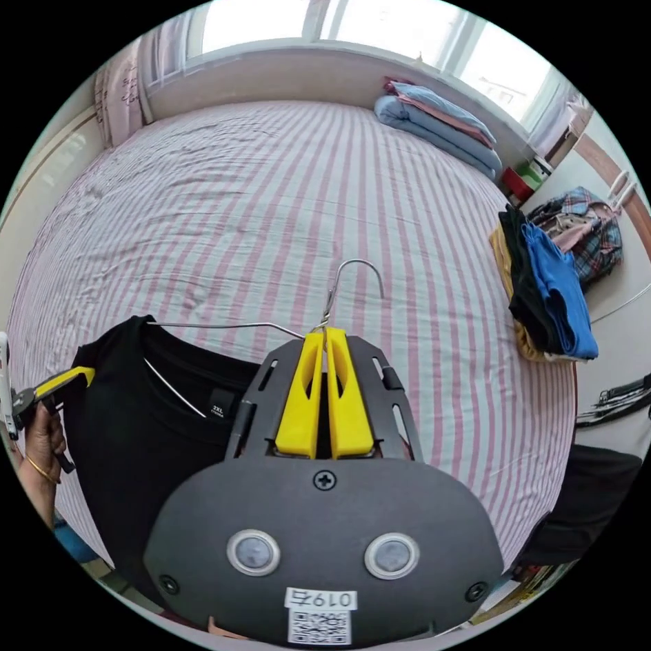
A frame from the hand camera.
**please estimate depth for the point at x=438, y=488
(Unit: cm)**
~3.8 cm

**What is the distance between the camera and the point at x=325, y=168? (Unit: cm)**
~36.4 cm

**Which is the far one, the point at x=205, y=294 or the point at x=181, y=467?**
the point at x=205, y=294

**So how much further back is the point at x=286, y=173 than the point at x=390, y=312, then? (Unit: cm)**
~7.7 cm

**What's the length of the vector from the point at x=286, y=173 to the point at x=154, y=325? (Unit: cm)**
~38.6 cm

